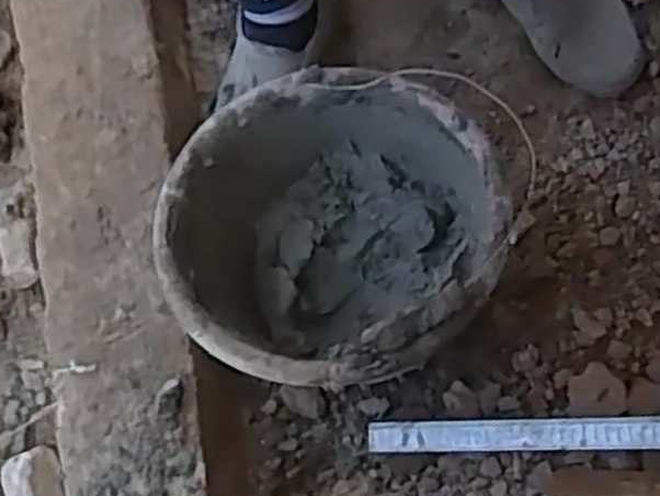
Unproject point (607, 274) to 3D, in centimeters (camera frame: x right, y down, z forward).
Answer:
(28.7, 2.7, 85.1)

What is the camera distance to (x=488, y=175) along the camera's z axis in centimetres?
71.1

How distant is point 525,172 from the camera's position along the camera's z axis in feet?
2.97

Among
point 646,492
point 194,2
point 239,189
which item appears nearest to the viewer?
point 646,492

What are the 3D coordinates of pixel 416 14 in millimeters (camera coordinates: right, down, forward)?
(101, -261, 977)

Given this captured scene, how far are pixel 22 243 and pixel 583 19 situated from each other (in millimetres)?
617

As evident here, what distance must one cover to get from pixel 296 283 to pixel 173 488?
21.1 cm

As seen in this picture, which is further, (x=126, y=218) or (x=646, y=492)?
(x=126, y=218)

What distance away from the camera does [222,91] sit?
95.3 centimetres

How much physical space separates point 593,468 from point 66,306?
513 mm

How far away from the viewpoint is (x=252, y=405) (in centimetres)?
87.2

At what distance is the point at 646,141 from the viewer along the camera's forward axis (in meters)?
0.86

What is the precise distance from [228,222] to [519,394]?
323mm

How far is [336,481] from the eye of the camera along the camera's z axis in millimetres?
853

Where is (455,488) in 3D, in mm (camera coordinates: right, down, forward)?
(120, 229, 797)

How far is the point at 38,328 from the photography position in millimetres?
951

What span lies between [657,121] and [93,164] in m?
0.56

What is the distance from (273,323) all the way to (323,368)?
17.0 centimetres

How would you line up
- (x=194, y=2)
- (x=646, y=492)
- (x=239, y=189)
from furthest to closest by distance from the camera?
(x=194, y=2)
(x=239, y=189)
(x=646, y=492)

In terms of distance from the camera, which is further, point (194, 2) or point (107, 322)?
point (194, 2)

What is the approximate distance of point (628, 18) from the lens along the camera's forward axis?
2.874 ft

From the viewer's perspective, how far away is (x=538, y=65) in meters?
0.90
